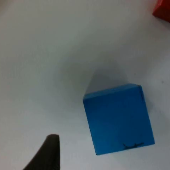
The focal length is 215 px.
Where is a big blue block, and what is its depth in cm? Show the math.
Position in the image: (118, 118)
Opposite edges: (88, 125), (147, 111)
Apparent size = √((147 - 88)² + (125 - 111)²) = 61 px
Actual size ≈ 4.9 cm
Distance = focal length × actual size / apparent size = 215 × 4.9 / 61 = 17.3 cm
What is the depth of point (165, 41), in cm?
22.0
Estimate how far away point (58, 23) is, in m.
0.229
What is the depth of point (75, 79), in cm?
23.0
